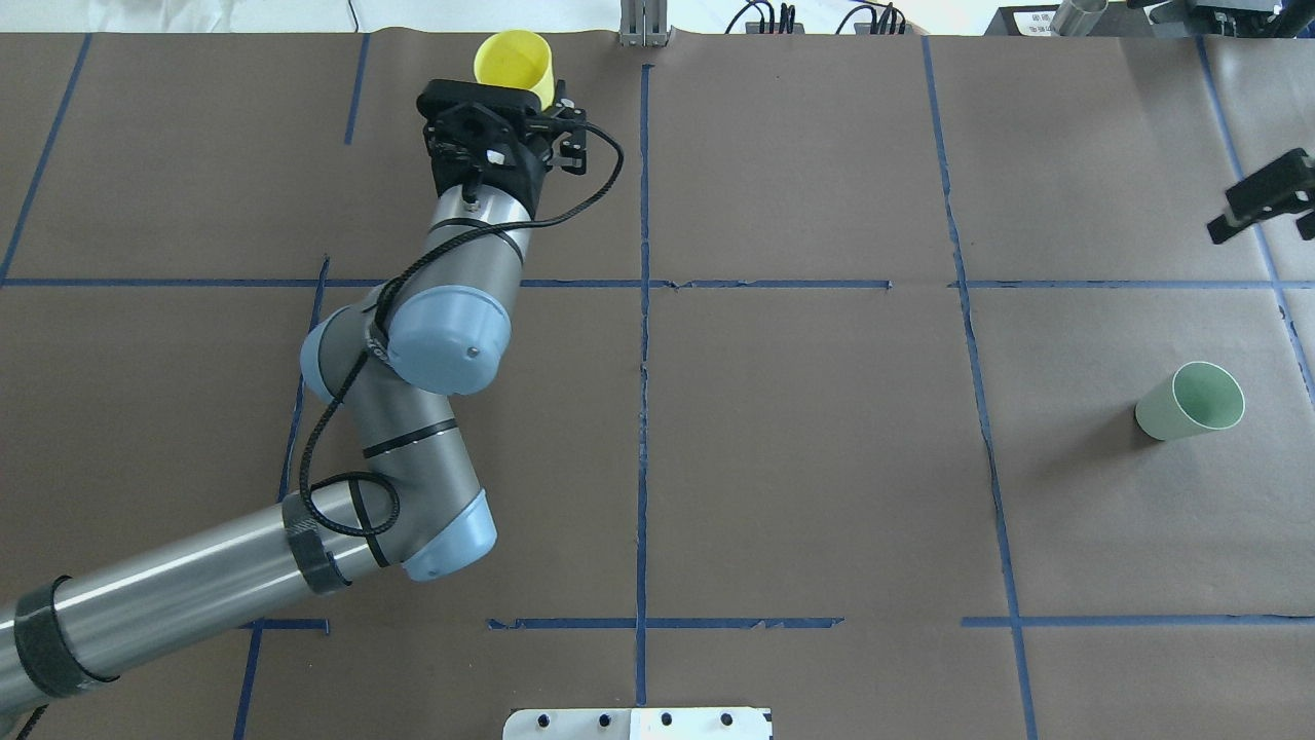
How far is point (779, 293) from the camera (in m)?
0.89
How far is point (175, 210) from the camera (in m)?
0.93
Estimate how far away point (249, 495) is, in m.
0.80
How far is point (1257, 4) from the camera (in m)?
1.18
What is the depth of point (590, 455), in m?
0.82
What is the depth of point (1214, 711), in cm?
73.5
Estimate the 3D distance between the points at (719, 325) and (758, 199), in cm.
18.7
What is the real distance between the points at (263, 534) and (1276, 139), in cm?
129.5
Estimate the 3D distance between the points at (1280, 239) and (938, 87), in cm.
47.6
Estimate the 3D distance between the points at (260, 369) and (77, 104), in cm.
50.5
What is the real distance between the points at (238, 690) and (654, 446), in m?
0.49
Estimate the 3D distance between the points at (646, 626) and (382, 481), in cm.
34.4
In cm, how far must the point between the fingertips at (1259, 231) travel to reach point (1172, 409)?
21.9
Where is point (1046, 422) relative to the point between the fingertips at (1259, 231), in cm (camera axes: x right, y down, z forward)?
-7.6, 18.3, 20.5
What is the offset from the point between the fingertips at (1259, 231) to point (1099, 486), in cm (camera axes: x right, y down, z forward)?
-2.8, 25.3, 18.3
